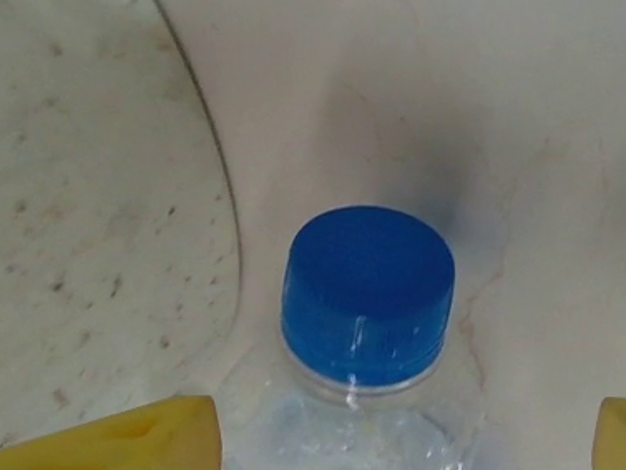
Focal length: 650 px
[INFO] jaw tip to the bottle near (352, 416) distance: 3 centimetres
